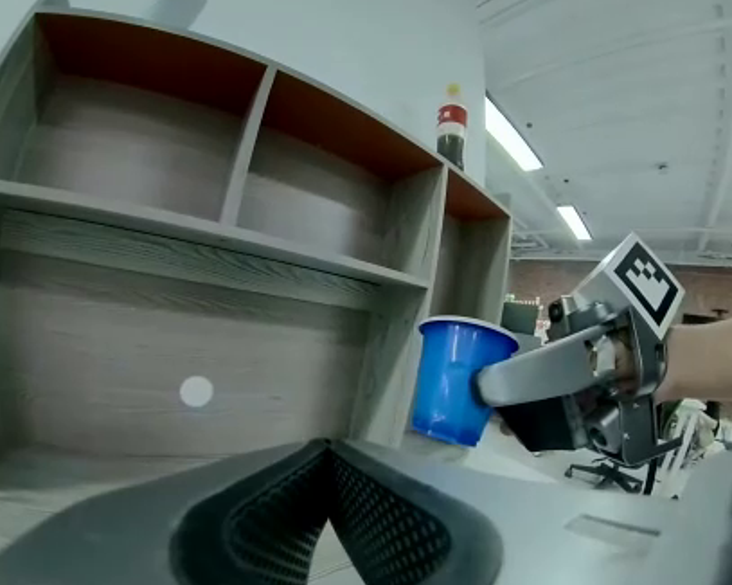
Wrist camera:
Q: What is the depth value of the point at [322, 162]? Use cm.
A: 45.2 cm.
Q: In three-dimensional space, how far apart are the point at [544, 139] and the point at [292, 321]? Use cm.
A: 317.5 cm.
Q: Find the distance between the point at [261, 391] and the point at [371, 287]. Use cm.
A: 27.0 cm.
